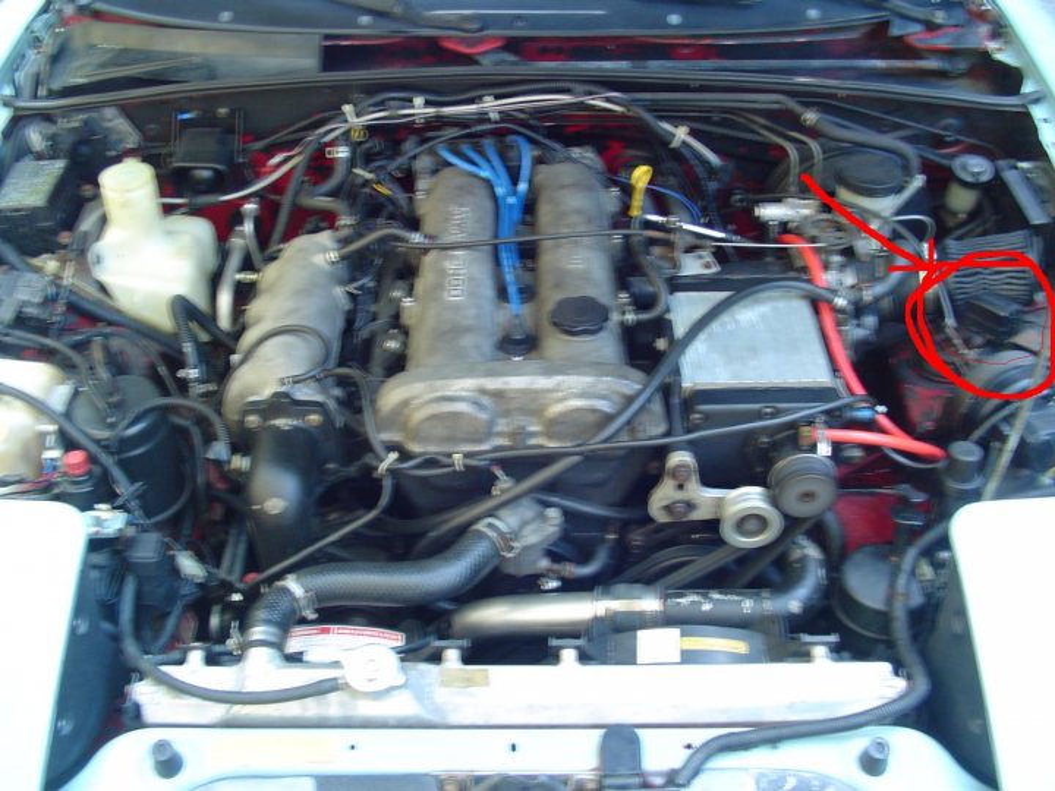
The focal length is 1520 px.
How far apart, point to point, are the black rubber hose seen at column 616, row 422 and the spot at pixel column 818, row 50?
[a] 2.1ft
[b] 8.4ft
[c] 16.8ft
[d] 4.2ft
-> a
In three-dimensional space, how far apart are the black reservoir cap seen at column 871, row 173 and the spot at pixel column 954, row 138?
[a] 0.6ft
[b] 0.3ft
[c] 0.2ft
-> a
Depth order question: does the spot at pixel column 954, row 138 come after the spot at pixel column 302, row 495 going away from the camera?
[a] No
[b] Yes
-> b
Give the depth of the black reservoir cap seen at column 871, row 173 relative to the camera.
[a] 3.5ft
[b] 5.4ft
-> b
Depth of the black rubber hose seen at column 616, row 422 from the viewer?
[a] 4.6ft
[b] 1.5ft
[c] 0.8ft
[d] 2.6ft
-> a
